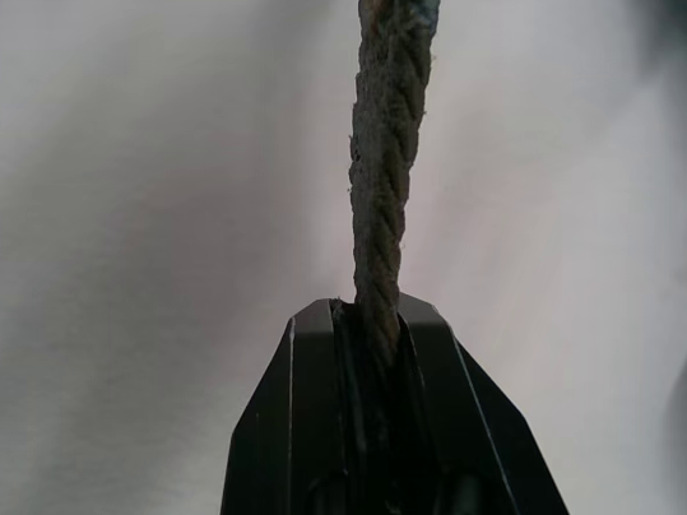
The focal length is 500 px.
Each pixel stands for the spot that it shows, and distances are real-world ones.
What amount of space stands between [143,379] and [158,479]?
0.076ft

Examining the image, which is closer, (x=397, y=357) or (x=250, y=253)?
(x=397, y=357)

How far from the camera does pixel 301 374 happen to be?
0.210 ft

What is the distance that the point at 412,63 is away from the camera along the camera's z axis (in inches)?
2.57

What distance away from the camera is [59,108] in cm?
12.2

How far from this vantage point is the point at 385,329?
71mm

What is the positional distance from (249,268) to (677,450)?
0.402 ft

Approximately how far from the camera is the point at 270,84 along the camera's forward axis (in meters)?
0.13

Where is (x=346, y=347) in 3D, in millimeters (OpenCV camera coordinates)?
(0, 13, 72)

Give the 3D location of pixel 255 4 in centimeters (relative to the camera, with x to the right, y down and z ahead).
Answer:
(-2.3, -6.7, 13.3)

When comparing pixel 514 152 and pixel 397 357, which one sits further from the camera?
pixel 514 152

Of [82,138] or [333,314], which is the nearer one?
[333,314]

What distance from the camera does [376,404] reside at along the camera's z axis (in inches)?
2.64

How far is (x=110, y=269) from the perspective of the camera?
0.388 feet

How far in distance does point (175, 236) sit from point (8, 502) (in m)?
0.07

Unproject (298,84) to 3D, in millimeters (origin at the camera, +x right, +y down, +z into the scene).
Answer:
(-12, -45, 131)

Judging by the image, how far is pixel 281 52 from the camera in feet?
0.43

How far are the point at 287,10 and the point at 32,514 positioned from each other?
0.452ft

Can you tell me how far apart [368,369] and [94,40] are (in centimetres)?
11.2

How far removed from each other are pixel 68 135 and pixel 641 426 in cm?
16.5

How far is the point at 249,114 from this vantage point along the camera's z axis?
0.13 meters
